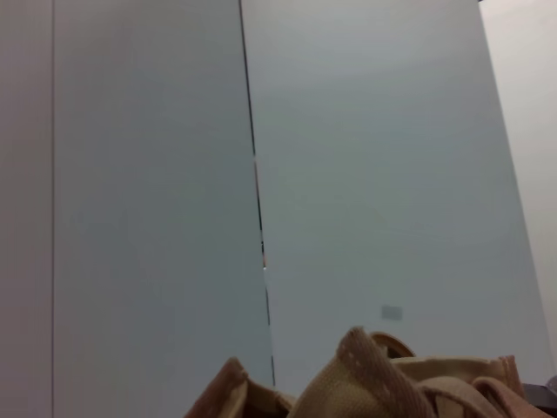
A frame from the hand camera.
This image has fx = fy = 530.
How much further away from here is the point at (278, 44) than the point at (422, 200), in cm?
=> About 17.3 centimetres
How much further away from here is the point at (377, 37) than the point at (182, 207), in cm?
=> About 13.4 centimetres
How much further away from here is the point at (354, 313) than the point at (138, 121), in cm?
=> About 11.6 centimetres
Give an estimate of the distance between the point at (422, 200) and the grey panelled wall at (348, 173). I need it in cm.
=> About 13.6 centimetres
Quick one: depth of the grey panelled wall at (348, 173), in cm?
=> About 91.8 centimetres
What's the camera's distance to the point at (368, 231), in cm?
=> About 88.3 centimetres
